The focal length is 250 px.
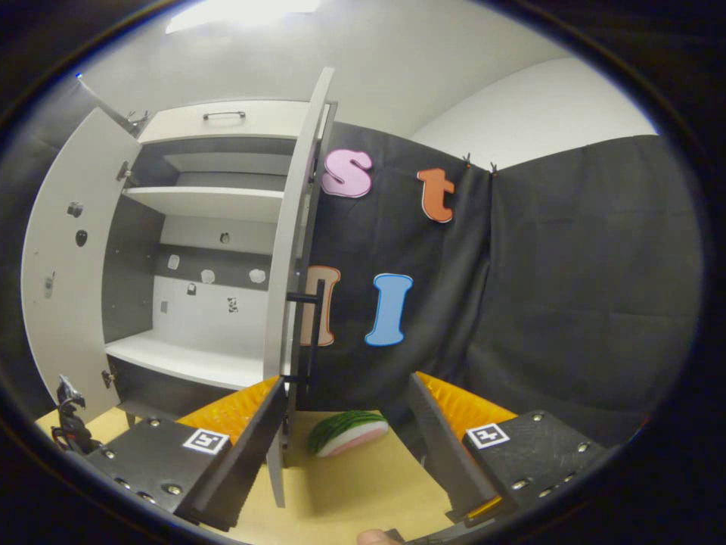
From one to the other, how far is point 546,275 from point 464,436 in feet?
2.696

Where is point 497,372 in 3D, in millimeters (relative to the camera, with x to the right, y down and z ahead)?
(499, 403, 716)

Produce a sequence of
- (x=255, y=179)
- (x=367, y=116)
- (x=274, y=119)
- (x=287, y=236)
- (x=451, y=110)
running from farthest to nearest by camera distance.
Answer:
1. (x=367, y=116)
2. (x=451, y=110)
3. (x=255, y=179)
4. (x=274, y=119)
5. (x=287, y=236)

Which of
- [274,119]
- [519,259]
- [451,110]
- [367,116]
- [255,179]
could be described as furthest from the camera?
[367,116]

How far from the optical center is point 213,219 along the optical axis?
0.598 metres

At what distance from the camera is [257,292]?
641mm

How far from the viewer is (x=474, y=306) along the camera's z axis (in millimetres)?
879

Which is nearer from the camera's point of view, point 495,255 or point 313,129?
point 313,129

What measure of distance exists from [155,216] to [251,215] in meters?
0.325

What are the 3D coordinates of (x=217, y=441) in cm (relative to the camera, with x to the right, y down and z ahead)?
(-5.3, 7.2, 5.6)

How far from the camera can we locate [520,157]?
0.895m

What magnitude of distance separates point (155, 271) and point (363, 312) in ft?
2.333

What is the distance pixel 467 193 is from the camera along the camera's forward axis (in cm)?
91.1

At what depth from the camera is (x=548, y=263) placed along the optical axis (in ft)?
2.119

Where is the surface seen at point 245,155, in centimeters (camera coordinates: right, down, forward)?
(-28.4, -33.4, 48.3)

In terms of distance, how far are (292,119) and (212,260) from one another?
48.6 centimetres

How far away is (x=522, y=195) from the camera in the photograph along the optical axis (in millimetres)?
783

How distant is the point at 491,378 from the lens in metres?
0.728

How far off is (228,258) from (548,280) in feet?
3.332

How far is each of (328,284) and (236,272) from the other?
11.76 inches

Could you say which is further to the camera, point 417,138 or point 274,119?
point 417,138

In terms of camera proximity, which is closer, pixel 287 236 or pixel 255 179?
pixel 287 236

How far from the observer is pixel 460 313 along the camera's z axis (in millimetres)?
889
